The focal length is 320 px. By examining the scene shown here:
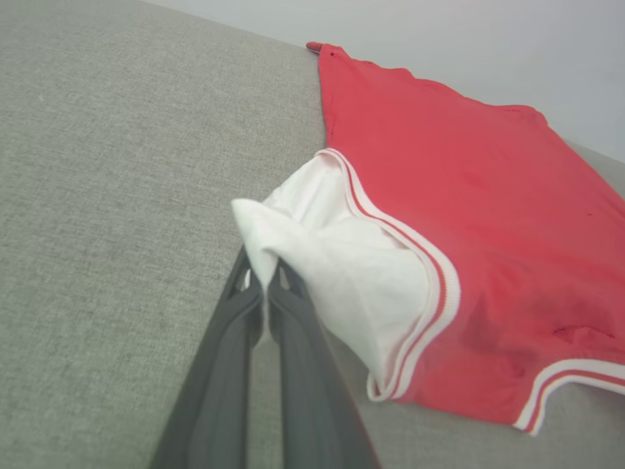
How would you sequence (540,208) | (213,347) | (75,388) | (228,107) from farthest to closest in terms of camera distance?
(540,208) → (228,107) → (75,388) → (213,347)

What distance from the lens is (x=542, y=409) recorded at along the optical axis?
18.1cm

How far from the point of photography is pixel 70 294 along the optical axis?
134mm

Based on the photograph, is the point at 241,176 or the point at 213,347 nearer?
the point at 213,347

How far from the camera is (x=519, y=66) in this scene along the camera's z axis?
0.585 metres

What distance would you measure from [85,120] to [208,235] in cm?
11.9

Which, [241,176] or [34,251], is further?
[241,176]

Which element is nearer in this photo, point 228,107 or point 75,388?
point 75,388

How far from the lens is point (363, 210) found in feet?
0.668

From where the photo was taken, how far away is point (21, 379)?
0.375ft

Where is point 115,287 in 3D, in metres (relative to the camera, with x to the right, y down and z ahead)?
(-0.092, 0.025, 0.142)

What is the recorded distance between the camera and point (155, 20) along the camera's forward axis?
1.029 ft

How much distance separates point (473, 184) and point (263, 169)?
0.178m

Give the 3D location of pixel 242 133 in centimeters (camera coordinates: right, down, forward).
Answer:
(-5.1, -7.3, 22.6)

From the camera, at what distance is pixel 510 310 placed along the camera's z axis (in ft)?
0.641

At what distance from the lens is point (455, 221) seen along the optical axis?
23.5 cm

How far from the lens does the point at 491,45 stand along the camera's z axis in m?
0.559

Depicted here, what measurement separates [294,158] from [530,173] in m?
0.244

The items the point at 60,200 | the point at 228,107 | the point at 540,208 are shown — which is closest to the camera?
the point at 60,200

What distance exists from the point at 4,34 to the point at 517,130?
51.7 cm

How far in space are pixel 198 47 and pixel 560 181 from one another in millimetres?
381

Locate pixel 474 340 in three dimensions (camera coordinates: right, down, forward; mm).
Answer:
(87, 57, 182)

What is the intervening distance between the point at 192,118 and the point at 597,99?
0.771 metres
